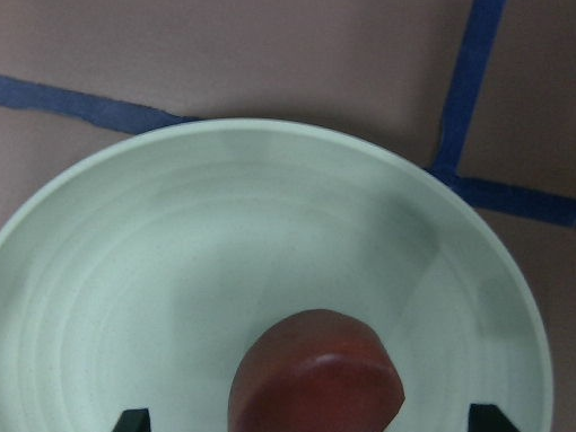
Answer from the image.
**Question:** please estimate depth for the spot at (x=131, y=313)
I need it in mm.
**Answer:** Its depth is about 183 mm.

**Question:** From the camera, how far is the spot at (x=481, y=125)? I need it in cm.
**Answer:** Close to 17.7 cm.

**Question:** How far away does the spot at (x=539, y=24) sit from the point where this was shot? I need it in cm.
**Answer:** Approximately 17.1 cm.

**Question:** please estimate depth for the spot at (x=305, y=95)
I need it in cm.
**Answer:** Close to 17.5 cm.

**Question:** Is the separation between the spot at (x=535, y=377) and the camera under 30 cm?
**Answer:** Yep

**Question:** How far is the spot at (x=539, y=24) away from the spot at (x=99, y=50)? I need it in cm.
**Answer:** Close to 14.1 cm.

